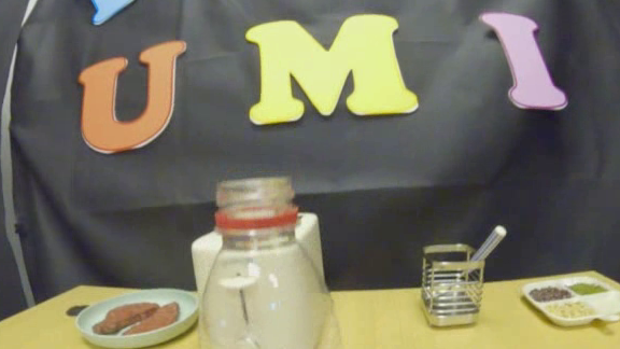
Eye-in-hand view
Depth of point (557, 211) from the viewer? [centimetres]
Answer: 59 cm.
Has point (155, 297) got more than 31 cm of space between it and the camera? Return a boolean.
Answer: True
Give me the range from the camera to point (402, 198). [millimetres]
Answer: 644 mm.
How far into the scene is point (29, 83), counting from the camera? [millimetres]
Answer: 837 mm.
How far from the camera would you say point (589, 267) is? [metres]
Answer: 0.57 m.
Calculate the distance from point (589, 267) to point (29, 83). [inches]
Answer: 64 in.
